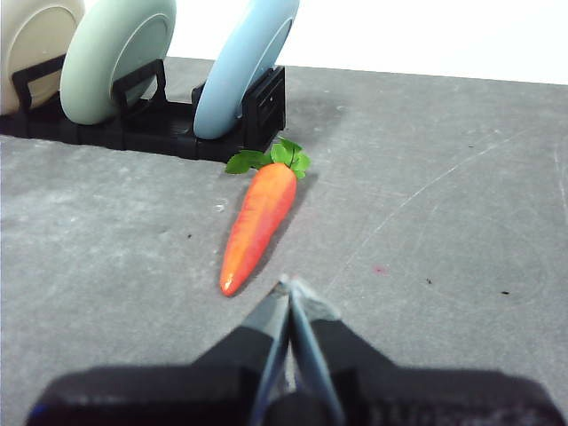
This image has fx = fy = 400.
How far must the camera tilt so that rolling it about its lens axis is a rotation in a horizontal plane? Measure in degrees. 54
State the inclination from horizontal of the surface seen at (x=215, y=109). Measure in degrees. 64
